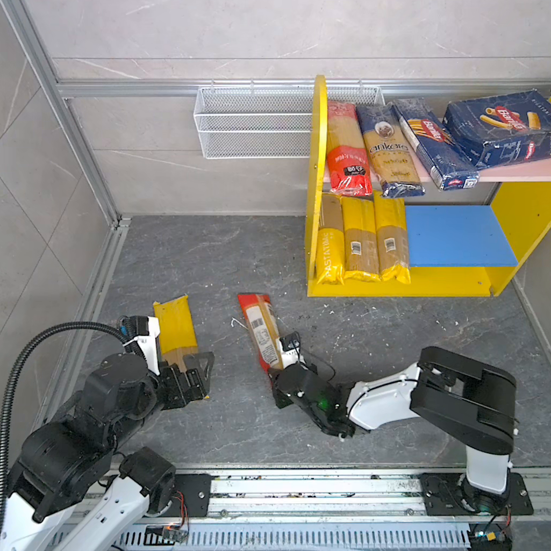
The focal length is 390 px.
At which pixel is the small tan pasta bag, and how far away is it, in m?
(177, 340), 0.951 m
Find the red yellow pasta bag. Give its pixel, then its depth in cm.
(349, 173), 68.2 cm
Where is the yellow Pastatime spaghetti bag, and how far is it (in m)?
(331, 243), 0.927 m
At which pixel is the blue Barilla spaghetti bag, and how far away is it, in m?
(454, 166), 0.690 m
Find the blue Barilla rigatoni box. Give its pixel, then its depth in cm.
(514, 127), 73.1 cm
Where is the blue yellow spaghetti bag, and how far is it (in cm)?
(394, 164), 71.1 cm
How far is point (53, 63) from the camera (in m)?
0.898
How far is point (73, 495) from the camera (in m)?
0.422
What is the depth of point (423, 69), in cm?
91.8
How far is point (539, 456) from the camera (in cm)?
80.0
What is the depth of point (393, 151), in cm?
73.4
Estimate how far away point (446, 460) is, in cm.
79.8
